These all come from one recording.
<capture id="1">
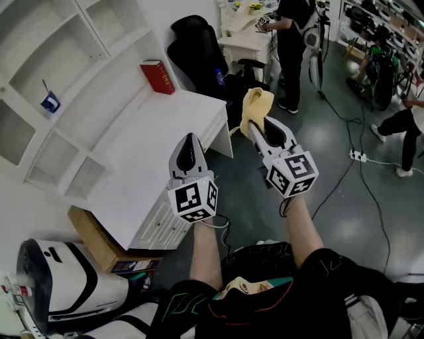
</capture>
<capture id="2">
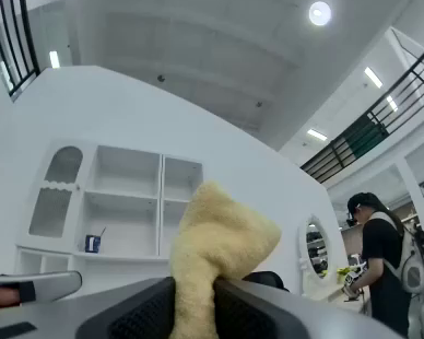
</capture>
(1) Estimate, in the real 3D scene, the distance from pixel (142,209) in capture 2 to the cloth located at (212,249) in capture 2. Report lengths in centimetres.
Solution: 96.9 cm.
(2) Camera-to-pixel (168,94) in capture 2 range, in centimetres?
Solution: 199.6 cm.
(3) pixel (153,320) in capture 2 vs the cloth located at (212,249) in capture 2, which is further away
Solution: The cloth located at (212,249) in capture 2.
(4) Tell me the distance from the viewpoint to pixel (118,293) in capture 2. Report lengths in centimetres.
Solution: 5.9 cm.
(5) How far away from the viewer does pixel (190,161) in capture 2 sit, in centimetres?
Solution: 110.4 cm.
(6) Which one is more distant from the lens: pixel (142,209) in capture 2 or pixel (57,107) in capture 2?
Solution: Pixel (57,107) in capture 2.
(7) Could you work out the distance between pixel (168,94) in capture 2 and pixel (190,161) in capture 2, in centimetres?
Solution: 132.0 cm.
